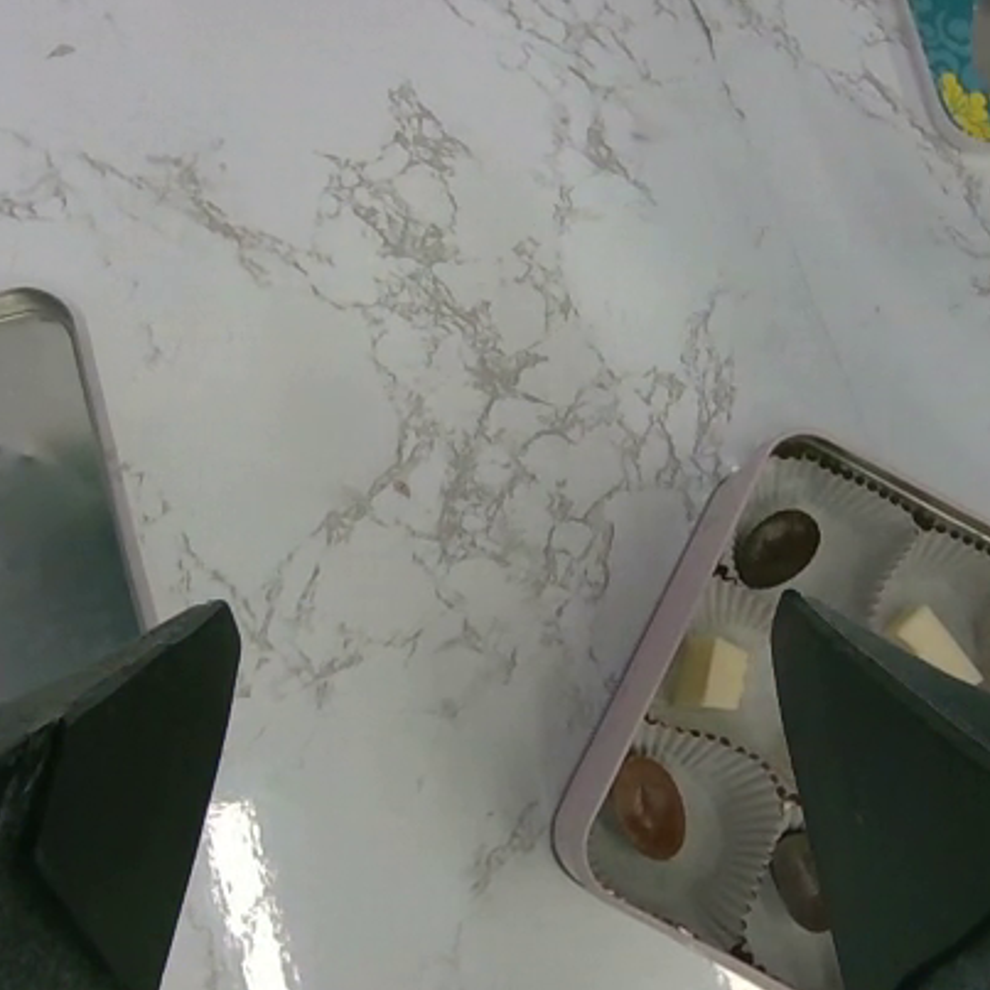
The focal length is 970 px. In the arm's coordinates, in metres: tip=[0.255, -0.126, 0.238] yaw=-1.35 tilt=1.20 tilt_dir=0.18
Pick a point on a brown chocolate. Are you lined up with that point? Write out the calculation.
Brown chocolate: at (777, 549)
Going straight down, the gripper lands at: (444, 740)
Offset right in the image ≈ 0.127 m
Offset up in the image ≈ 0.072 m
Image right, in the arm's axes = (cos(yaw), sin(yaw)) = (cos(-1.35), sin(-1.35)) = (0.219, -0.976)
Image up, in the arm's axes = (-sin(yaw), cos(yaw)) = (0.976, 0.219)
Move = offset right × image right + offset up × image up = 0.127 × (0.219, -0.976) + 0.072 × (0.976, 0.219) = (0.098, -0.108) m
Target = tip + move = (0.255, -0.126) + (0.098, -0.108) = (0.353, -0.234) m
Length of the move = √(0.098² + (-0.108)²) = 0.146 m
Lined up (within 0.02 m)? 0.146 ≥ 0.02, so no
